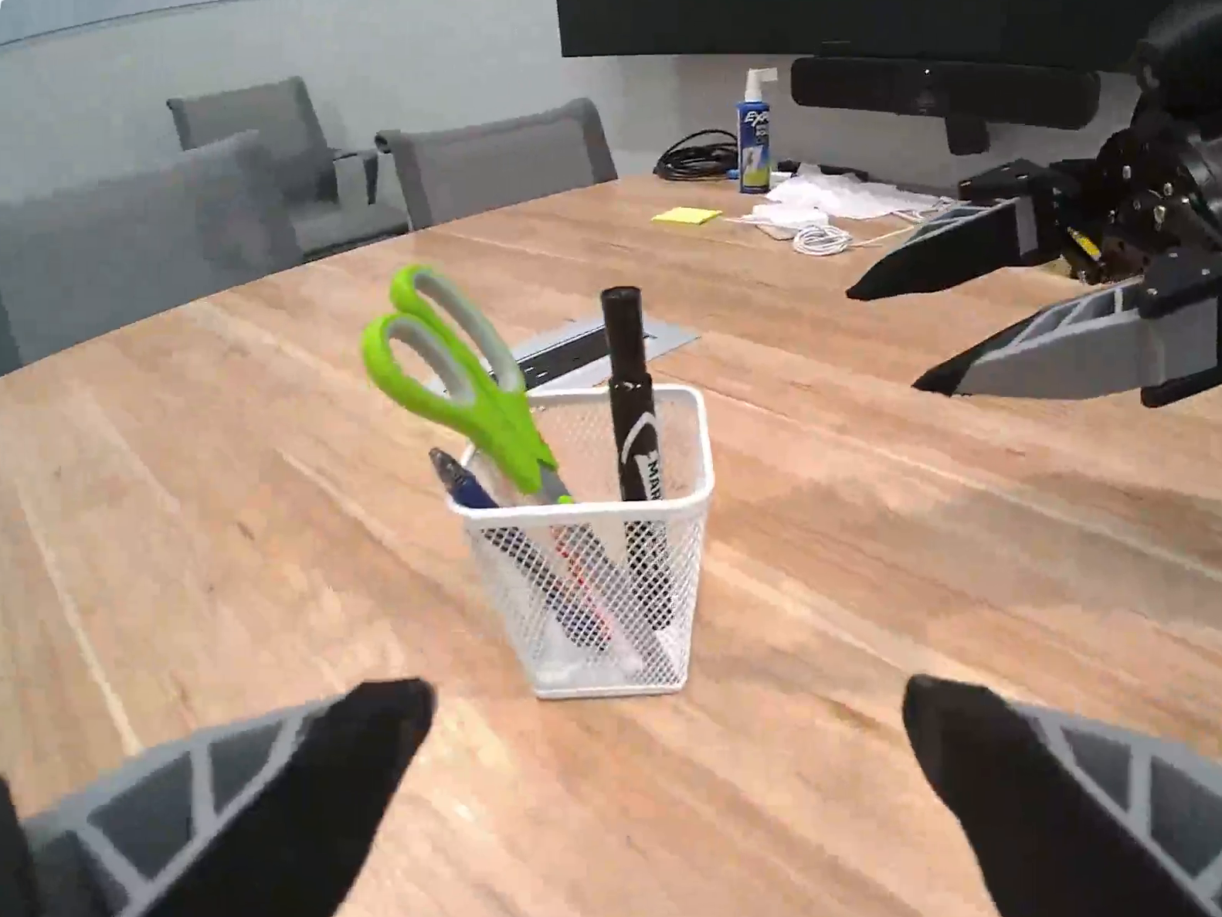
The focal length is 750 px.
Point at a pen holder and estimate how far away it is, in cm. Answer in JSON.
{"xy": [592, 583], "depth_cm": 27.9}
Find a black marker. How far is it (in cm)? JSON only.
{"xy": [634, 419], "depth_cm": 29.8}
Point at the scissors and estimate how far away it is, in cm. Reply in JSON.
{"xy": [483, 402], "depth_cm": 29.6}
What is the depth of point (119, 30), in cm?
187.1
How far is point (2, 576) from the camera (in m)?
0.41
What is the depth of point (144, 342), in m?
0.75
